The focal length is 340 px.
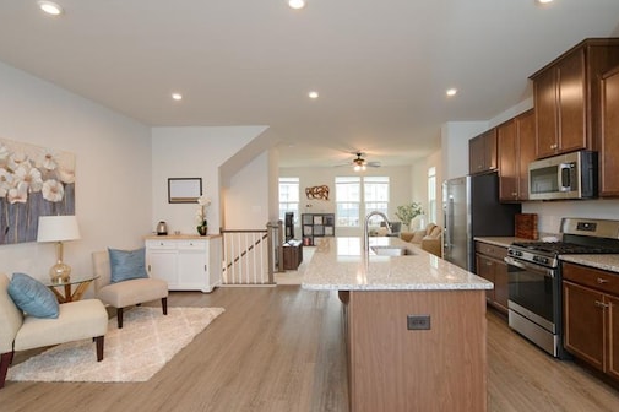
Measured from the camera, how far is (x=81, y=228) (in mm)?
4098

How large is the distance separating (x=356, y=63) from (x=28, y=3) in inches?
96.8

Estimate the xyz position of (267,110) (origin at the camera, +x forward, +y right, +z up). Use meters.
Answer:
(4.72, -0.57, 1.31)

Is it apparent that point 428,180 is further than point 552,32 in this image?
Yes

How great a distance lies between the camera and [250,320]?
3948mm

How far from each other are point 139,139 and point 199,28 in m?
3.33

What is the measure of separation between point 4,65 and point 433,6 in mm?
3776

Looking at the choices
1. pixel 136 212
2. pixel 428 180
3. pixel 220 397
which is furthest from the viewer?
pixel 428 180

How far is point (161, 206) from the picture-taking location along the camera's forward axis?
18.6 feet

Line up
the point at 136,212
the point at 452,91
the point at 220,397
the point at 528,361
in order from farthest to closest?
the point at 136,212
the point at 452,91
the point at 528,361
the point at 220,397

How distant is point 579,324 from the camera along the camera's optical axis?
8.43 feet

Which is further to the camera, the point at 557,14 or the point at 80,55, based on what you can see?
the point at 80,55

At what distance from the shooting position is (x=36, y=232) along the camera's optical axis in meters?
3.42

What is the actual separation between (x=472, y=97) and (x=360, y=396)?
3766 millimetres

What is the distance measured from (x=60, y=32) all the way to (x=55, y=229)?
1.75m

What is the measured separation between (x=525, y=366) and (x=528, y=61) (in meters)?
2.72

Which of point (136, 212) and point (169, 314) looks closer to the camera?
point (169, 314)

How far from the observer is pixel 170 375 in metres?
2.62

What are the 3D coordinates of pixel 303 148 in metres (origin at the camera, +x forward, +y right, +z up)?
(7.76, -0.14, 1.30)

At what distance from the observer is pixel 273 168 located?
7429 mm

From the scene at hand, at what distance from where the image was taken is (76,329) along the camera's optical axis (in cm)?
271

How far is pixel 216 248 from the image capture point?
18.2ft

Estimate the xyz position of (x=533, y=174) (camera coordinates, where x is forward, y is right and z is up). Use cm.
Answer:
(356, 235, 33)
